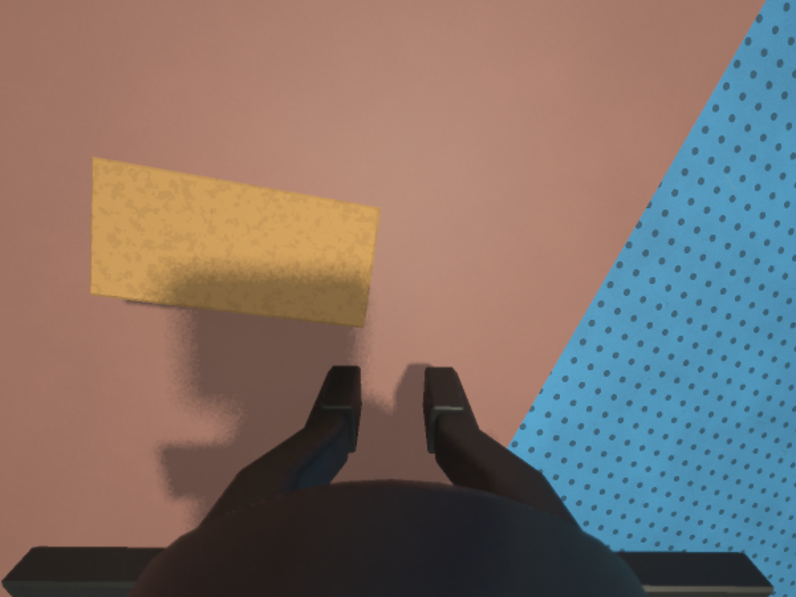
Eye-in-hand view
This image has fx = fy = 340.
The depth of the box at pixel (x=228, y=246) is 94 millimeters.
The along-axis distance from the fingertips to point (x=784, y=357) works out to 37 millimeters.
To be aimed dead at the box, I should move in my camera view up.
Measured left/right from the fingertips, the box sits 45 millimeters to the left.
